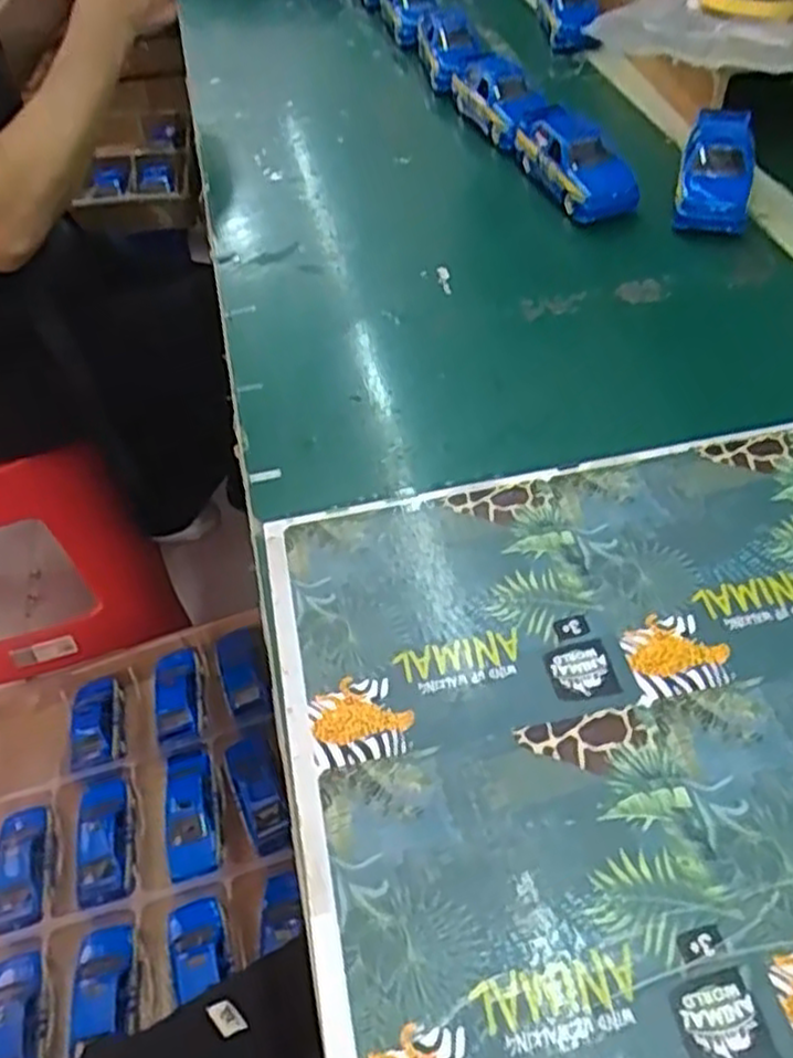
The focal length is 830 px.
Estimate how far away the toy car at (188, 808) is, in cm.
80.9
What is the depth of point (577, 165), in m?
0.60
